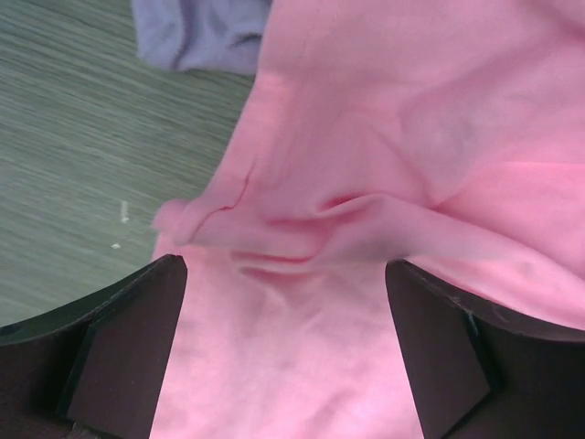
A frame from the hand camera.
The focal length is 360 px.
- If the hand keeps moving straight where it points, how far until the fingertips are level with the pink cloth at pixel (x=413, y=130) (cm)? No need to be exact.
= 4
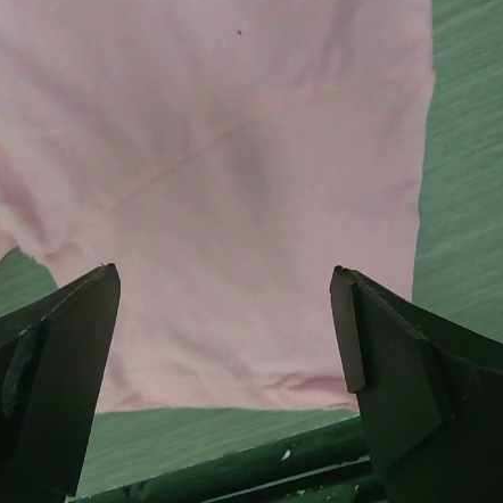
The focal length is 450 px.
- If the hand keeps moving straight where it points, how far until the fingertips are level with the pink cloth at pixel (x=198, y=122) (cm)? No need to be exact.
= 9
